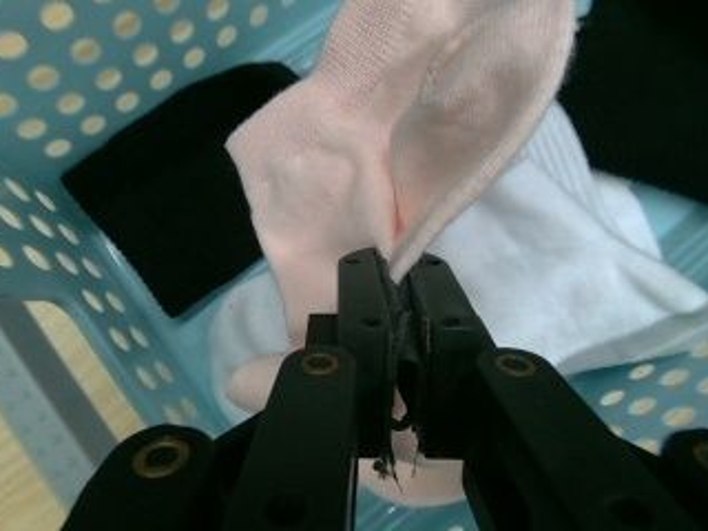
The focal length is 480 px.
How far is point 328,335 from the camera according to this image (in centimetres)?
9.0

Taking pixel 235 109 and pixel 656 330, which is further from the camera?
pixel 235 109

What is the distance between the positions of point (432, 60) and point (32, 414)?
0.121 m

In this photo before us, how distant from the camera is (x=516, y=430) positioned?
0.201 ft

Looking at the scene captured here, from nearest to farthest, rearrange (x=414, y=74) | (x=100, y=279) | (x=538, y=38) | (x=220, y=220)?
(x=538, y=38) → (x=414, y=74) → (x=100, y=279) → (x=220, y=220)

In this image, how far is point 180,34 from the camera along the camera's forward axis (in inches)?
6.46

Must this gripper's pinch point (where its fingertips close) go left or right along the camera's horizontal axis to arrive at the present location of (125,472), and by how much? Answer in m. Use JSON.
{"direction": "left", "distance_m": 0.035}

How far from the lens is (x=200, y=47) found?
17.6 cm

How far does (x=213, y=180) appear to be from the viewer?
0.614ft

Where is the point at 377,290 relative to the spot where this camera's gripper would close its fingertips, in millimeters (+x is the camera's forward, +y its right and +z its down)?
(-19, -4, -1)

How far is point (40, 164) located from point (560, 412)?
0.184m

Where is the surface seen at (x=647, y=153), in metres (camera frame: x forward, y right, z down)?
(0.184, 0.112, -0.043)

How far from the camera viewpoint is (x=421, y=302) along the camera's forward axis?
92 mm

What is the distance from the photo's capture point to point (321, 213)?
145 mm

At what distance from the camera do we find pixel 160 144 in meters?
0.184

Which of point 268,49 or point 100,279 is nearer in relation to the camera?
point 100,279

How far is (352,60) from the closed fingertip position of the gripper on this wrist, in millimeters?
65

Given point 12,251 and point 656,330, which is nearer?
point 12,251

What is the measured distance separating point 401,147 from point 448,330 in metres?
0.059

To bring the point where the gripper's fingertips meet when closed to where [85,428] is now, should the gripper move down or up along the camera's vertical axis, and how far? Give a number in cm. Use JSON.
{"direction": "down", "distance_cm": 3.1}

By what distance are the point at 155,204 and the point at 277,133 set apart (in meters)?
0.065

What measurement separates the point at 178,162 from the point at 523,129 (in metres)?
0.140

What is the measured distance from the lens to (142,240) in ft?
0.589

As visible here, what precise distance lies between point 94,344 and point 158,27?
10.4 centimetres

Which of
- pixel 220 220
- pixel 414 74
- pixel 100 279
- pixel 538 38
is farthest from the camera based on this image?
pixel 220 220

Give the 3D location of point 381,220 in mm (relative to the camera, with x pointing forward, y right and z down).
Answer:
(127, 7, -12)

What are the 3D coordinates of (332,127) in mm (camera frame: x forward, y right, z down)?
(140, -6, -41)
